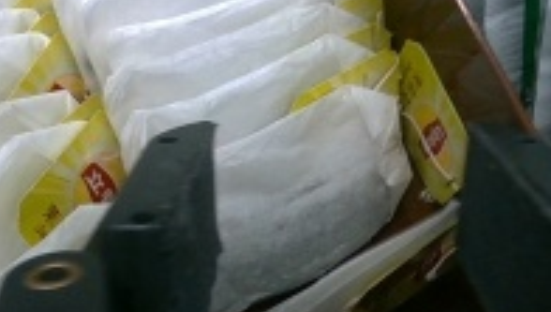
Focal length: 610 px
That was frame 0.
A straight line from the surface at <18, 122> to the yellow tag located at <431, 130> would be 8 cm long.
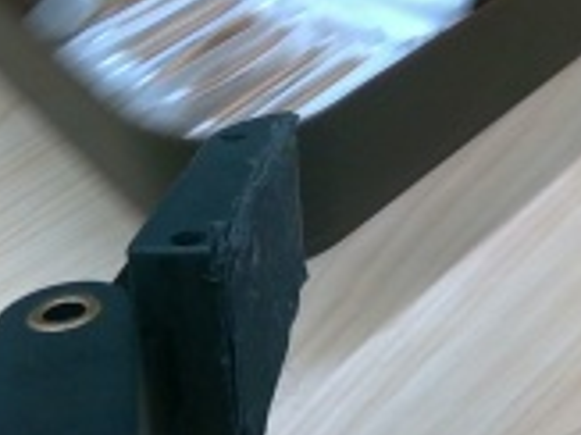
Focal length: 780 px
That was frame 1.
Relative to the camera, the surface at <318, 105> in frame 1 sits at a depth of 23 cm.
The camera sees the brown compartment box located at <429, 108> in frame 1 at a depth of 24 cm.
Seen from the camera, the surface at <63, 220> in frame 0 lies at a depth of 11 cm.
